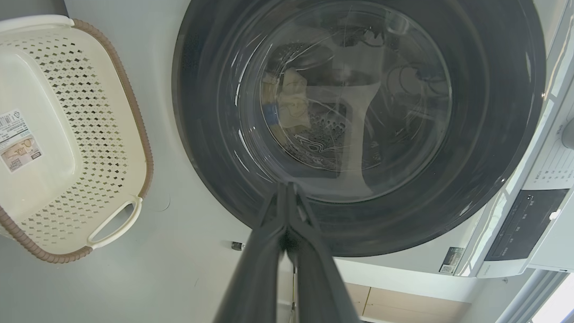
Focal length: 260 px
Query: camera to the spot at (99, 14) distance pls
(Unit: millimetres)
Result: 349
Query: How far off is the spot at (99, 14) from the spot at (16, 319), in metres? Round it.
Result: 0.52
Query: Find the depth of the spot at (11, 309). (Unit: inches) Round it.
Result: 16
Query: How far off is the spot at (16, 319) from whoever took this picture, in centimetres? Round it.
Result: 42
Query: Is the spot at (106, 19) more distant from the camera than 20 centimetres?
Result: yes
